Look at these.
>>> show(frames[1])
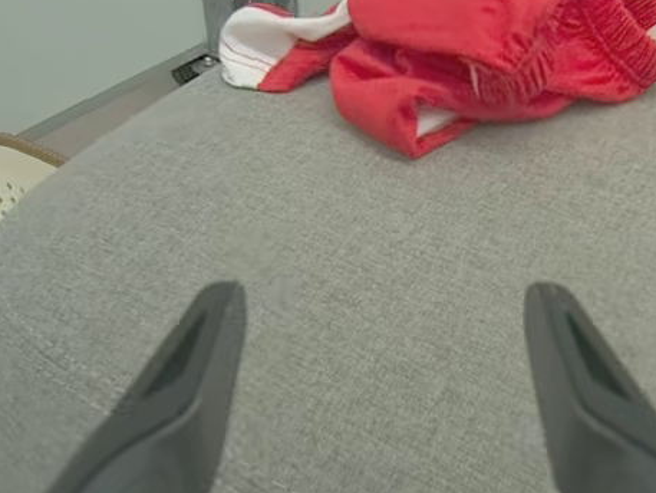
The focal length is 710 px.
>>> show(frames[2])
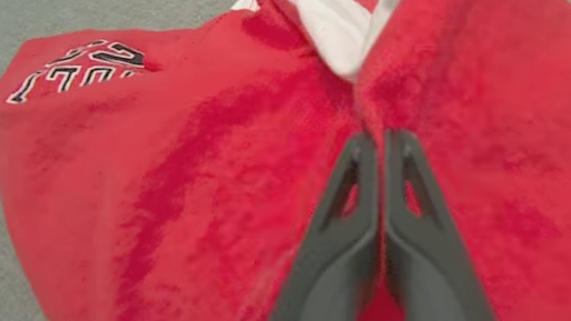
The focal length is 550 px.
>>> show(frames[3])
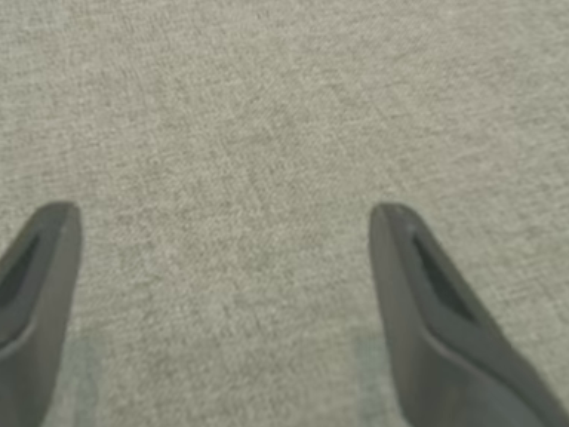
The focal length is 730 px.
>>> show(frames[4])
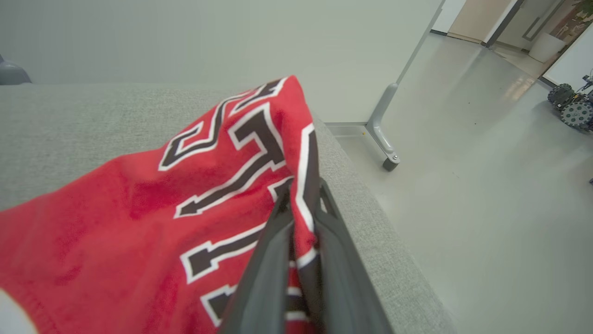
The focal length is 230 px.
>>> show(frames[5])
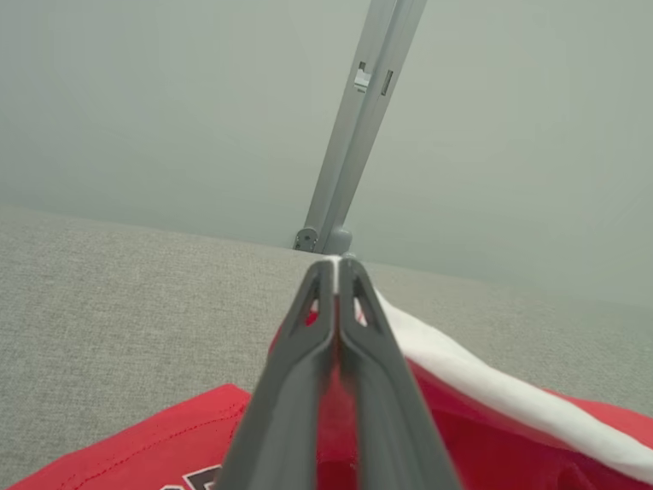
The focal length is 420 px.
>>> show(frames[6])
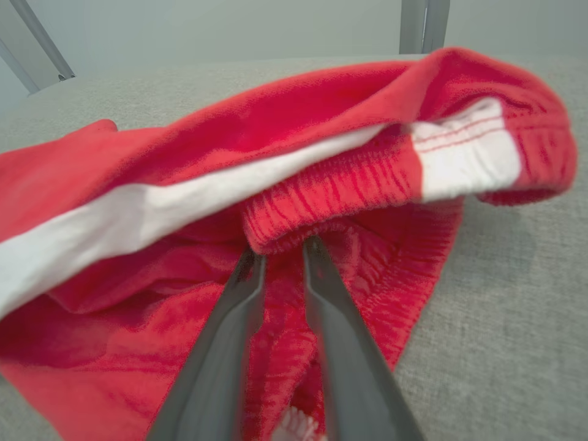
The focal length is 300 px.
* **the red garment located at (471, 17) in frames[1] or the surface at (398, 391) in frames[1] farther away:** The red garment located at (471, 17) in frames[1].
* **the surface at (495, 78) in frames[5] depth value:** 0.624 meters.
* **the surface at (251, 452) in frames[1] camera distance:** 0.208 meters.
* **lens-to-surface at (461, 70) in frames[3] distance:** 0.173 meters.
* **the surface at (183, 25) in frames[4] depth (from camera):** 0.470 meters.
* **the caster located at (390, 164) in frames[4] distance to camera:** 0.784 meters.
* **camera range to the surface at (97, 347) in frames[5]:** 0.217 meters.
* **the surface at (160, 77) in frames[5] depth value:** 0.537 meters.
